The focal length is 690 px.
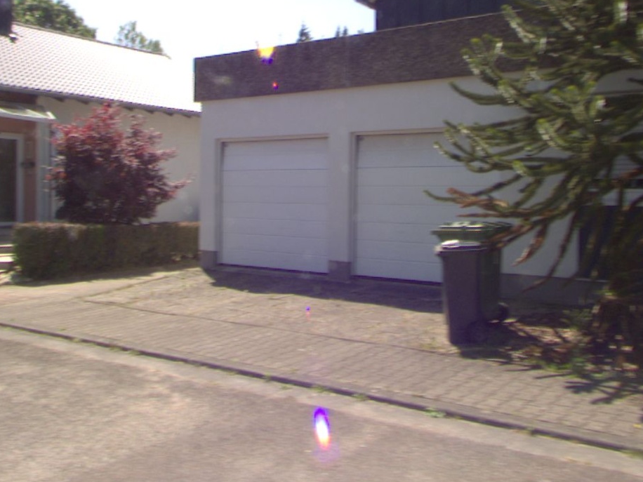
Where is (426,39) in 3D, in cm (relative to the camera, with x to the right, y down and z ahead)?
(144, -268, 944)

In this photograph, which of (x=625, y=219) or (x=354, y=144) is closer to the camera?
(x=625, y=219)

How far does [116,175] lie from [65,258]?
2160 mm

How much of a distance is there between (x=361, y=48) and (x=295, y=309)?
393 centimetres

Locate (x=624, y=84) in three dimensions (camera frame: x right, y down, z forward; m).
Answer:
(3.57, -1.79, 8.25)

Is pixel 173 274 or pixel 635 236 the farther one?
pixel 173 274

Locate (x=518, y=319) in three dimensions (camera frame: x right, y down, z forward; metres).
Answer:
(2.20, 0.84, 7.94)

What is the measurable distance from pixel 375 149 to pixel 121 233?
5.61 m

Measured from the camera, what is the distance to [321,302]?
8993mm

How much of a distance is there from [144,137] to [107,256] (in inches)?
137

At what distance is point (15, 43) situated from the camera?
1822 cm

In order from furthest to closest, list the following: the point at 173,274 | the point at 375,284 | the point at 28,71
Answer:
1. the point at 28,71
2. the point at 173,274
3. the point at 375,284

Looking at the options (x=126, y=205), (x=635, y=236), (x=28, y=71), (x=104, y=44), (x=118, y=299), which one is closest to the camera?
(x=635, y=236)

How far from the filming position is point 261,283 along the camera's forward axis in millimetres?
10615

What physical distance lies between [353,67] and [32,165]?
922 centimetres

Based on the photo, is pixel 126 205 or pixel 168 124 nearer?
pixel 126 205

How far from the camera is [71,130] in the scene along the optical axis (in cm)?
1357

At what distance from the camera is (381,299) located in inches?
366

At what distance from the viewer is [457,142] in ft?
25.8

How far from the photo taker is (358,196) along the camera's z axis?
1047 centimetres

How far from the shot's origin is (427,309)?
873 centimetres

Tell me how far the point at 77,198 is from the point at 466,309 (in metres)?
9.84

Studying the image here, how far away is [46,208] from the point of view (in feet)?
51.4
